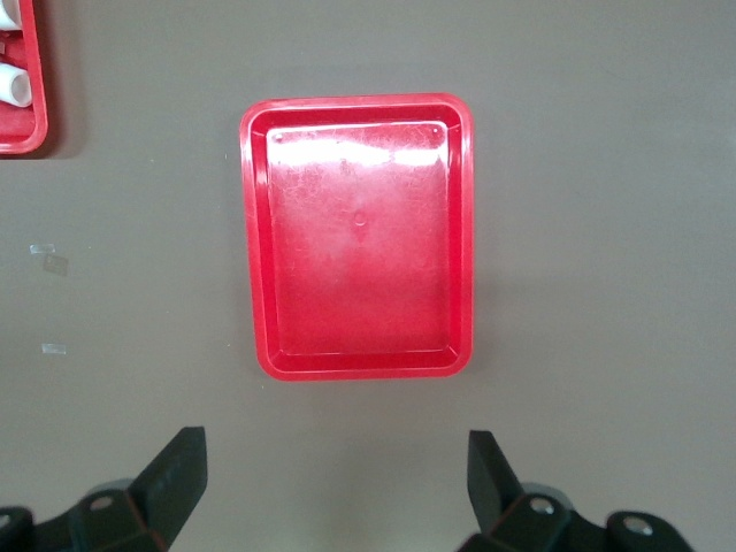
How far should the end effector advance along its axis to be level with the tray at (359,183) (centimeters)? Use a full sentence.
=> Projected onto the approach axis, the distance from the fingertips to the tray at (359,183) comes to 39 centimeters.
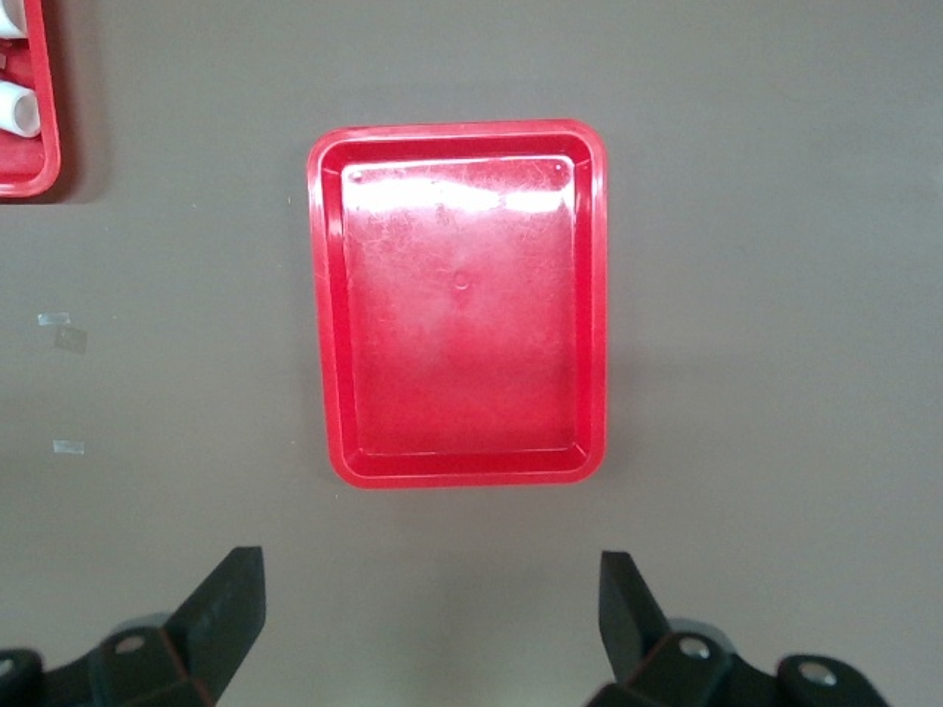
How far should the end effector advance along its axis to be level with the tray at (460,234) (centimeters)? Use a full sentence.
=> Projected onto the approach axis, the distance from the fingertips to the tray at (460,234) comes to 39 centimeters.
